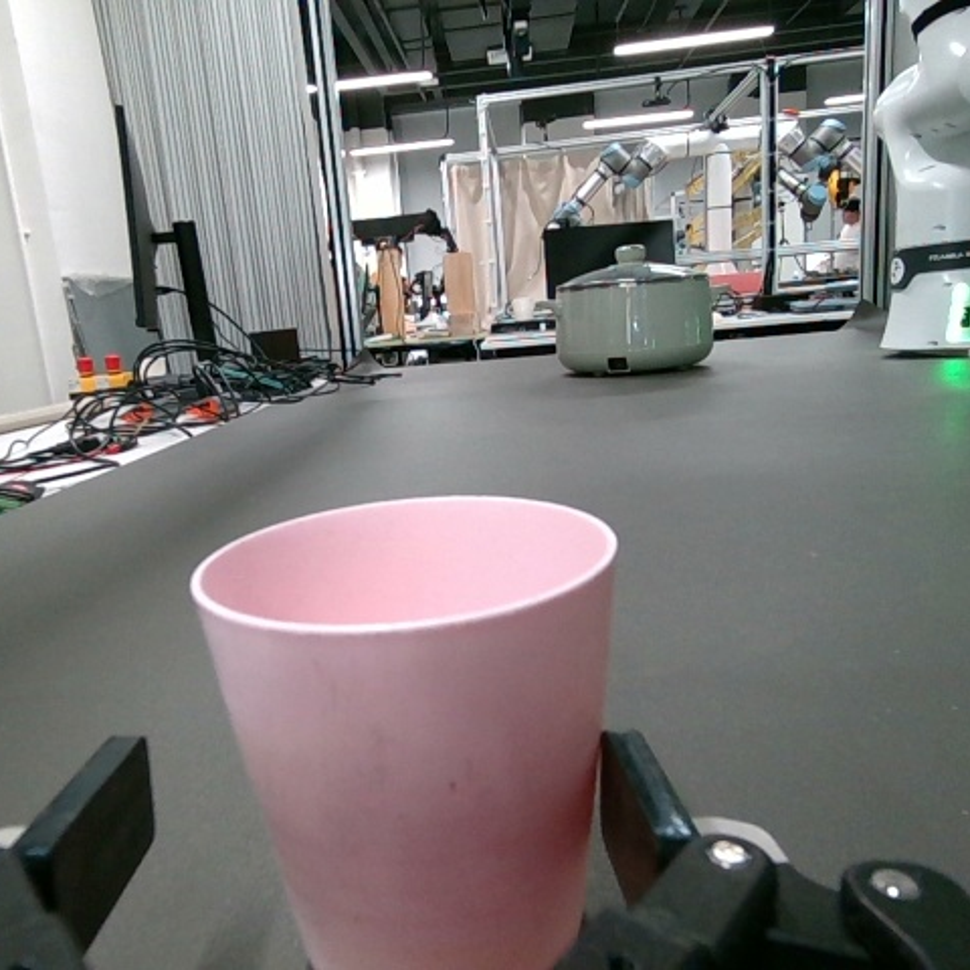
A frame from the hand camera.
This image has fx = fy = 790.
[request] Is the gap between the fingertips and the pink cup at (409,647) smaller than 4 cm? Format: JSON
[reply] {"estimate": false}
